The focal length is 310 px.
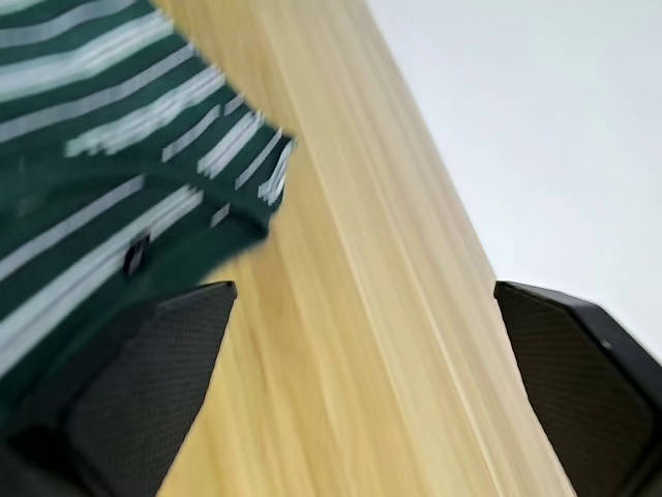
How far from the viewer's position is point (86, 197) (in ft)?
0.56

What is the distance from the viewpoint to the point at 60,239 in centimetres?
15.9

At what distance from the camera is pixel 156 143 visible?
20.7 centimetres

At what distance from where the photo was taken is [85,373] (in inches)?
1.99

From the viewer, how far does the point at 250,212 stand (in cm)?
23.8

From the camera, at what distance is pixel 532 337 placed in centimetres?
7.8

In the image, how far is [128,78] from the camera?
210 mm

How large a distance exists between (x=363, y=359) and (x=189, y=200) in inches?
7.02

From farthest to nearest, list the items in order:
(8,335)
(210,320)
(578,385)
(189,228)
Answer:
(189,228)
(8,335)
(210,320)
(578,385)

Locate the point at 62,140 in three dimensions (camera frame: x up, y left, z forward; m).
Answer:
(0.068, 0.150, 0.172)

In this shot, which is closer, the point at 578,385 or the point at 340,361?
the point at 578,385

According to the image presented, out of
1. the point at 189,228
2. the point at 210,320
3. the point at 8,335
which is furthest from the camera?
the point at 189,228

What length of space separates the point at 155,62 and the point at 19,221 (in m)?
0.15

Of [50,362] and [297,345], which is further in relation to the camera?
[297,345]

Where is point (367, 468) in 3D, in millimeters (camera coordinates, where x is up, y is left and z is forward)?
(-142, -23, 220)

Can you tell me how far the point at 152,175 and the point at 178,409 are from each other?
0.572ft

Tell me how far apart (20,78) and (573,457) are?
277 millimetres

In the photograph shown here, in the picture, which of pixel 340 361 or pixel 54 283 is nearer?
pixel 54 283

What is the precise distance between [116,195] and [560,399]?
0.723 ft

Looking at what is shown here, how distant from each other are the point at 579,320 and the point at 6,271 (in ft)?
0.70

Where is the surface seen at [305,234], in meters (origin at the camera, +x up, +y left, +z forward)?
(0.026, 0.025, 0.272)

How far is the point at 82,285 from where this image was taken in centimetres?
16.0

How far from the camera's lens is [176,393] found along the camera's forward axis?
0.07m
